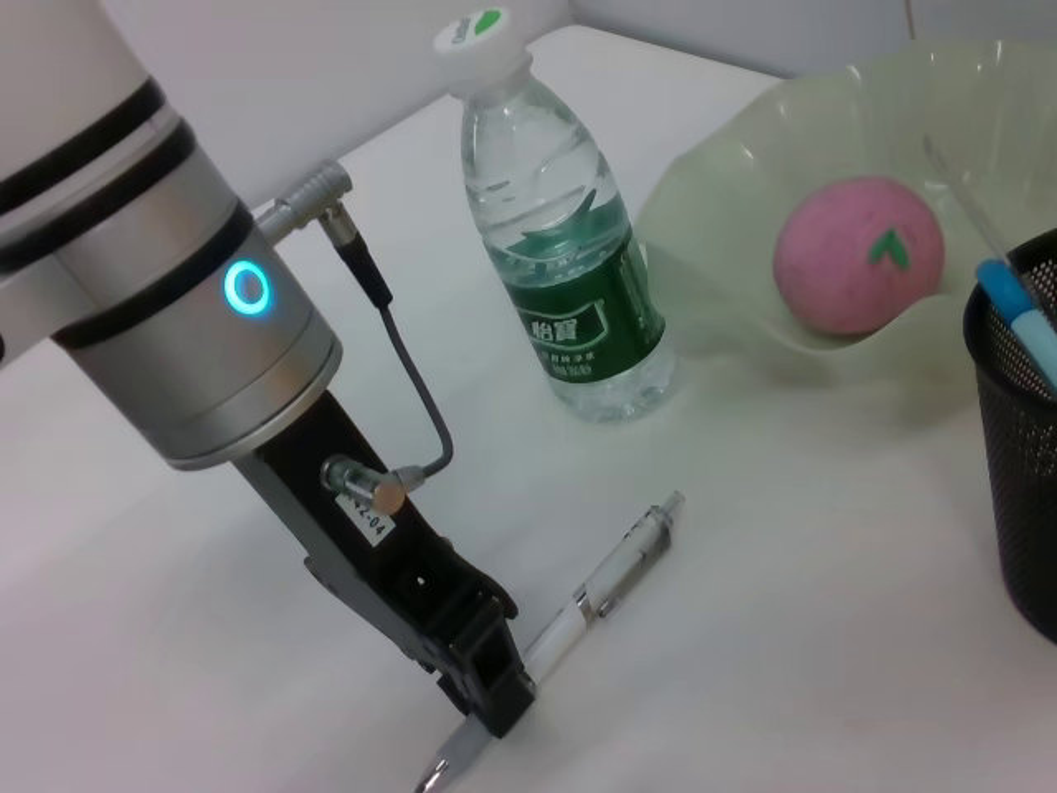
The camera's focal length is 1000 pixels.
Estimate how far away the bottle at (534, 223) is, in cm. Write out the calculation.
Actual span ≈ 5.7 cm
Endpoints: (484, 244), (616, 189)
Apparent span = √((616 - 484)² + (244 - 189)²) = 143 px
Distance from the camera = focal length · actual span / apparent span = 1000 · 5.7 / 143 = 39.9 cm
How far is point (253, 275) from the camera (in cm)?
25.2
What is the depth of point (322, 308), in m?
0.633
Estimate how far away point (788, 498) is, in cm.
38.3
